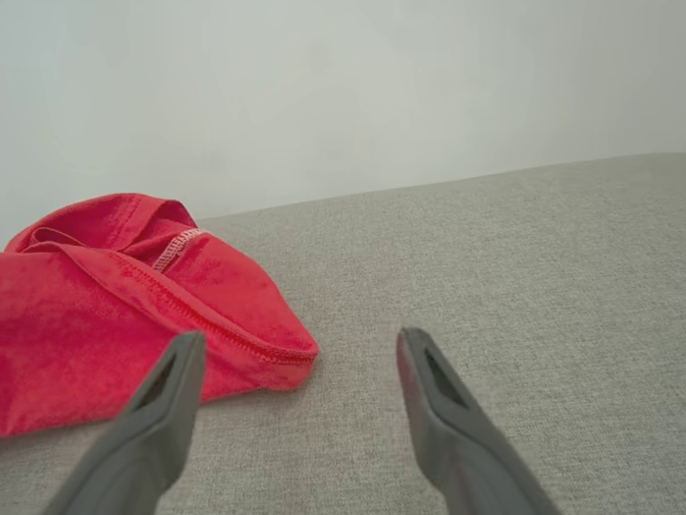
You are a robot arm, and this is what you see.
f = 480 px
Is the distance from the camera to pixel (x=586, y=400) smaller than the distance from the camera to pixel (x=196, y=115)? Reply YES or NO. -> YES
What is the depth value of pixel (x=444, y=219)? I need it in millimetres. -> In camera coordinates, pixel (x=444, y=219) has a depth of 359 mm.
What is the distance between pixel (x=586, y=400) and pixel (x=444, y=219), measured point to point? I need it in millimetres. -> A straight line from pixel (x=586, y=400) to pixel (x=444, y=219) would be 186 mm long.
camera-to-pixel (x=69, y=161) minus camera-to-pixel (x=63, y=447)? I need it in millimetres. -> The depth offset of pixel (x=69, y=161) relative to pixel (x=63, y=447) is 410 mm.
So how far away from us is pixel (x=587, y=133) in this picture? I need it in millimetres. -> As far as I can tell, pixel (x=587, y=133) is 609 mm from the camera.
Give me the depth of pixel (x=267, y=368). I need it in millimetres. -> The range from the camera to pixel (x=267, y=368) is 205 mm.
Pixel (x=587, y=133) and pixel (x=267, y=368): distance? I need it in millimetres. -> The distance separating pixel (x=587, y=133) and pixel (x=267, y=368) is roughly 553 mm.
